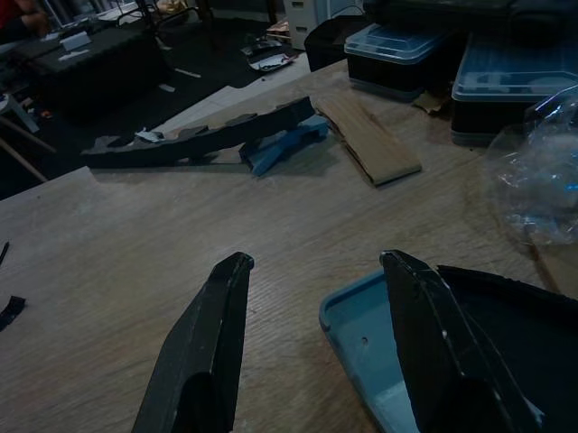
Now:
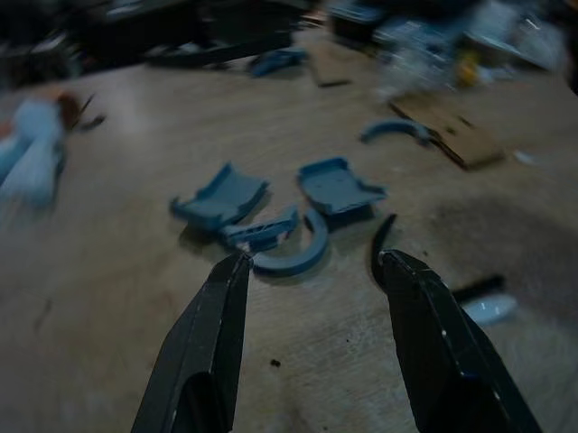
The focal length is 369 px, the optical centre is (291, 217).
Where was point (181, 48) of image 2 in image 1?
[139, 135]
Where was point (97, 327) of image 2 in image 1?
out of view
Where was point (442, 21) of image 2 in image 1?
[558, 49]
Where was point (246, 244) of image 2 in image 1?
out of view
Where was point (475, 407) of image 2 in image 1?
on the gripper
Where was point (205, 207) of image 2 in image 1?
out of view
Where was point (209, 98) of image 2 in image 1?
[194, 232]
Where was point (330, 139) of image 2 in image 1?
hidden
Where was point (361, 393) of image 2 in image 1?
out of view
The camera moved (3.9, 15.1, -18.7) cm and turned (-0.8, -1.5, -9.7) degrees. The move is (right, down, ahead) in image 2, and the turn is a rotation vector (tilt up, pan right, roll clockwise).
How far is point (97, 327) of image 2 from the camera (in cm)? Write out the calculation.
In image 1: out of view, so can't triangulate
Depth ≈ 23.6 cm
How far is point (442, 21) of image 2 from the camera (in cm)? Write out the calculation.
In image 1: (558, 49)
Lens distortion: small
Corrected for the turn = (558, 49) rotated by (0.8, 1.5, 9.7) degrees = (600, 89)
Parallax in x = 600 − 442 = 158 px
Pixels from centre = 600 − 291 = 309 px
Depth = (focal length × move right − pixels from centre × move ahead) ÷ parallax = (369 × 3.9 − 309 × (-18.7)) ÷ 158 = (1439.1 − (-5778.3)) ÷ 158 = 7217.4 ÷ 158 = 45.7 cm
